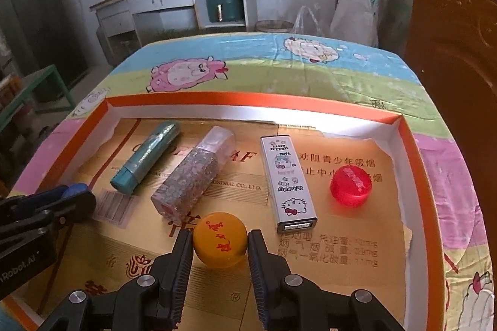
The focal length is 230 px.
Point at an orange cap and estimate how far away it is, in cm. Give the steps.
Position in the image: (221, 235)
Opposite edges: (218, 211), (221, 267)
Span in the image = √((221 - 218)² + (267 - 211)²) = 56 px
Physical span ≈ 3.0 cm
Depth = focal length × physical span / span in the image = 230 × 3.0 / 56 = 12.3 cm
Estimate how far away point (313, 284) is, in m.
0.074
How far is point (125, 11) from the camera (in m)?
1.256
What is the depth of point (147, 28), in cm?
148.2
